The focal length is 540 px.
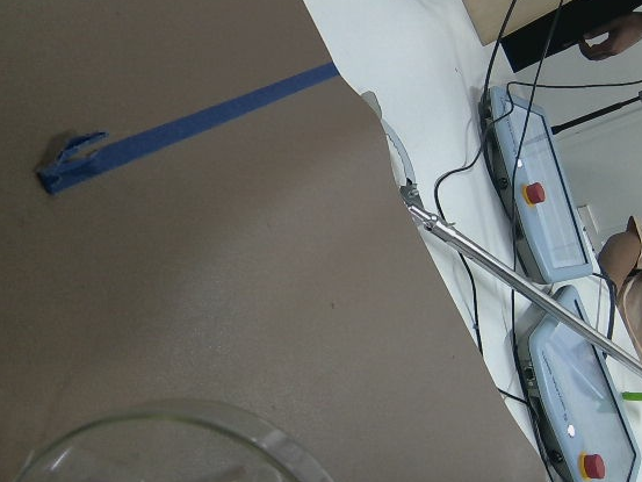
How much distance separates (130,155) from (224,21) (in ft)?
0.361

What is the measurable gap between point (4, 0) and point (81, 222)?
0.093 m

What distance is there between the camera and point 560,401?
66.7 cm

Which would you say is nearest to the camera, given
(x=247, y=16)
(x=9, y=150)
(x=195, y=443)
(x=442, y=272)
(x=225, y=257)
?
(x=9, y=150)

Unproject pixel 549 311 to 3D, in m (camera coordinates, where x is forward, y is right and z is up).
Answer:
(0.691, 0.291, -0.090)

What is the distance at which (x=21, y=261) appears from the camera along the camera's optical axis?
0.191m

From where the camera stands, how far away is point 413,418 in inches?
13.04

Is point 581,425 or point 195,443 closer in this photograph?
point 195,443

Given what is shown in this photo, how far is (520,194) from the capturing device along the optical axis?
750 mm

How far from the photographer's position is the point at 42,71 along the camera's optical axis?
21.5cm

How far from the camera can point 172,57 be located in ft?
0.873

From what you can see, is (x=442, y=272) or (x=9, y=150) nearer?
(x=9, y=150)

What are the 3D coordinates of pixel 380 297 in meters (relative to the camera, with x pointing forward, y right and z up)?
(0.338, 0.037, -0.036)

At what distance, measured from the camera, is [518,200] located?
2.450 feet

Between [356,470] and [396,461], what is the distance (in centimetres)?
3.5

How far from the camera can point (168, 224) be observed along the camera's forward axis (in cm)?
24.0

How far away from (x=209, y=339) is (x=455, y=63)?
2.184 ft

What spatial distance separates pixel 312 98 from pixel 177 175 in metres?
0.124

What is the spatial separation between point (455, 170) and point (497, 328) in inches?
8.04

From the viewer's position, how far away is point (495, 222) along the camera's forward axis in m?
0.739

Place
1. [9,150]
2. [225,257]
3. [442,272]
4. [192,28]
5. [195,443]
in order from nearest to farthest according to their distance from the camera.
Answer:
[9,150]
[195,443]
[225,257]
[192,28]
[442,272]

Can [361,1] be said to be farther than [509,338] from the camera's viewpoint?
No

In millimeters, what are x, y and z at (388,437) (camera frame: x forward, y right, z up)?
(310, 39, -113)
